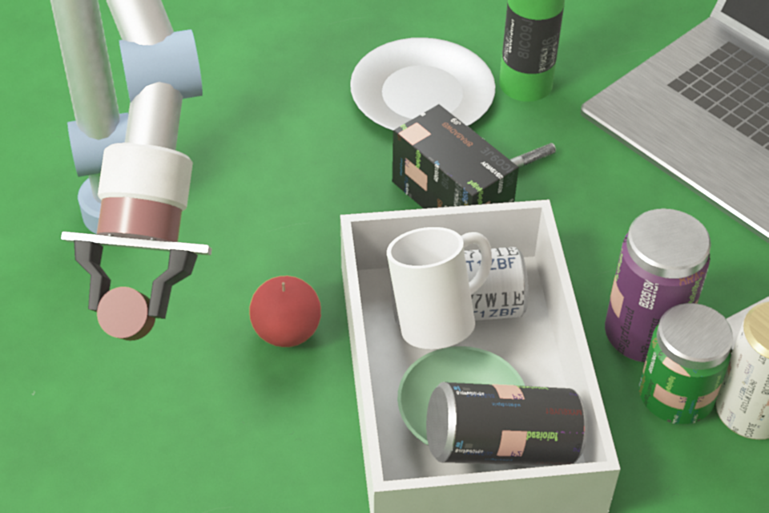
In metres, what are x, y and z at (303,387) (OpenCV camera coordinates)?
(-0.074, 0.120, 1.204)

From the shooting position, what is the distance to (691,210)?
4.445ft

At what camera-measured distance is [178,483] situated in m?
1.137

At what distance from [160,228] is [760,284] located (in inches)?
24.04

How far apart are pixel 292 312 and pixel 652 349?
1.053ft

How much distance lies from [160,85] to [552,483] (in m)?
0.447

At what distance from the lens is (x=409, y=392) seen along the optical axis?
1180 millimetres

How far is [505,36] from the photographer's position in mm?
1422

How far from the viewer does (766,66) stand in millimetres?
1484

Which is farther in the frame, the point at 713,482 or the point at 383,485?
the point at 713,482

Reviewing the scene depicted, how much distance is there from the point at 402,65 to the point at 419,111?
0.248 ft

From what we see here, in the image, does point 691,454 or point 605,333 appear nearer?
point 691,454

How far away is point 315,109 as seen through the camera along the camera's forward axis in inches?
56.99

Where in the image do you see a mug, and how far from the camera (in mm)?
(436, 287), 1118 mm

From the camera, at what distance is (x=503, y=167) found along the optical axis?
1285 millimetres

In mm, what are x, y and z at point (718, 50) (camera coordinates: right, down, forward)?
(381, -235, 1501)

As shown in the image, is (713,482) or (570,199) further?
(570,199)

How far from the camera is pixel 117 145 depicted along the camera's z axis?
101.7 centimetres
